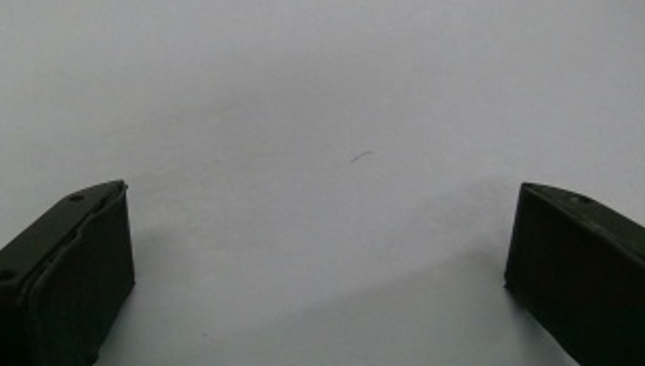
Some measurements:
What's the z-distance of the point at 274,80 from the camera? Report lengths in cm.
12.4 cm
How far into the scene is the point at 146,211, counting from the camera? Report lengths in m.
0.105 m
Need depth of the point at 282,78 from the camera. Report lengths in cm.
12.4 cm
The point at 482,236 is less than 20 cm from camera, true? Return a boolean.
True
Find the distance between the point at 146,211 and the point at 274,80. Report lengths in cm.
4.9 cm
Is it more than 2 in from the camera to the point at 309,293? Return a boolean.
True
